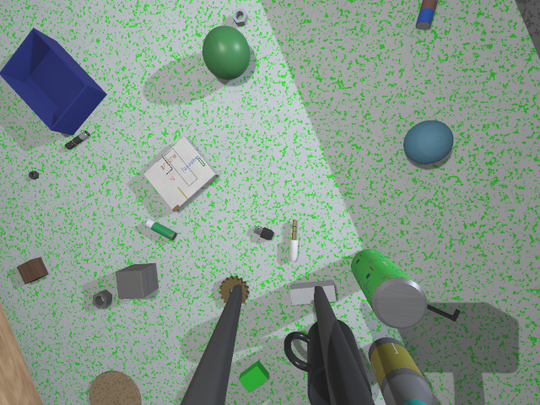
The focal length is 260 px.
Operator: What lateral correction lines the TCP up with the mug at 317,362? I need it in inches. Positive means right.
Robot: 2.0
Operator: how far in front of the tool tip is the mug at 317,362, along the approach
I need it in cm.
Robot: 9.7
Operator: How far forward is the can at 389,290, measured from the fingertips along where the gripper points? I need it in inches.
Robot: 3.5
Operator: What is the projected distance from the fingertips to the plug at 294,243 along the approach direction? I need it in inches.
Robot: 8.6
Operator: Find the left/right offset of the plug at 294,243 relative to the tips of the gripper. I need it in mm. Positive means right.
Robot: 25
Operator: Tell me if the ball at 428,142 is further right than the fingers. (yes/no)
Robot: Yes.
